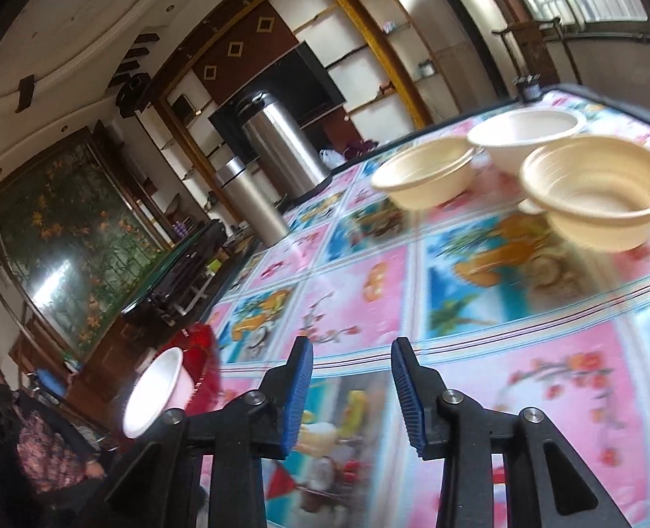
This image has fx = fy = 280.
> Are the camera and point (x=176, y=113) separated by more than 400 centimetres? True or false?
False
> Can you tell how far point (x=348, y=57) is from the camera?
191.0 centimetres
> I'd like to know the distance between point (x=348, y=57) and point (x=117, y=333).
338.1 centimetres
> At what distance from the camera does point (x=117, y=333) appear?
224.8 centimetres
